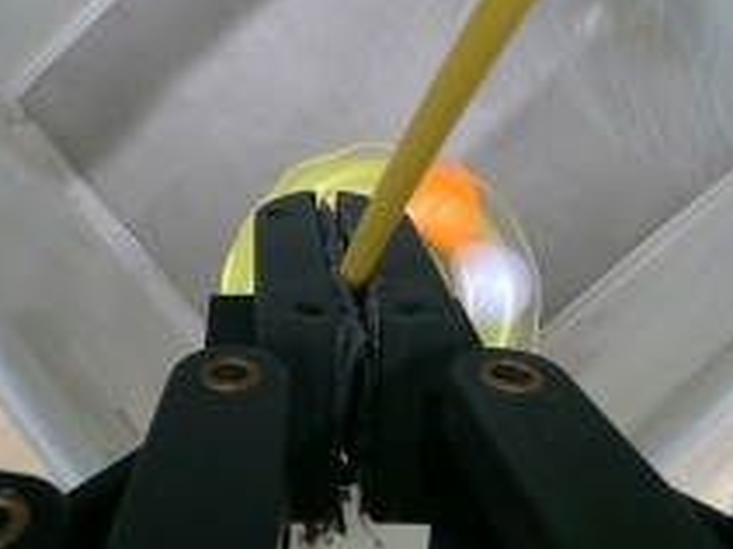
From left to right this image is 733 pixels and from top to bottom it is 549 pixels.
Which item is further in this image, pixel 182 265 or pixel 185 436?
pixel 182 265

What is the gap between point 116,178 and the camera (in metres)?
0.366

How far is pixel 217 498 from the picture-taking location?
0.059m

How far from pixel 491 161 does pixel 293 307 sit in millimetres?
281

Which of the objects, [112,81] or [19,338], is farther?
[112,81]

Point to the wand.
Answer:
(495, 26)

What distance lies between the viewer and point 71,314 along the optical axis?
243 millimetres

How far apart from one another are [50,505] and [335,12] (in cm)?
33.7

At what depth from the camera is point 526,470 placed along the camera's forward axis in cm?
6.4

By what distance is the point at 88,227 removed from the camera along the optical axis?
0.348 metres

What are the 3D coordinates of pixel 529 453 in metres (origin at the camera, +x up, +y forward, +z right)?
(-0.015, 0.066, 0.013)

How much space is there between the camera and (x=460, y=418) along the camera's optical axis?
7.4cm

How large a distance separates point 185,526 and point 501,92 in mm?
327

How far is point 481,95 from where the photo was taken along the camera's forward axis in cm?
35.7

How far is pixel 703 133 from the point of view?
1.151ft

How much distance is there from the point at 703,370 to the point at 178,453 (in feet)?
0.469

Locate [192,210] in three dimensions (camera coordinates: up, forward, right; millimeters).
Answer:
(32, 363, -86)
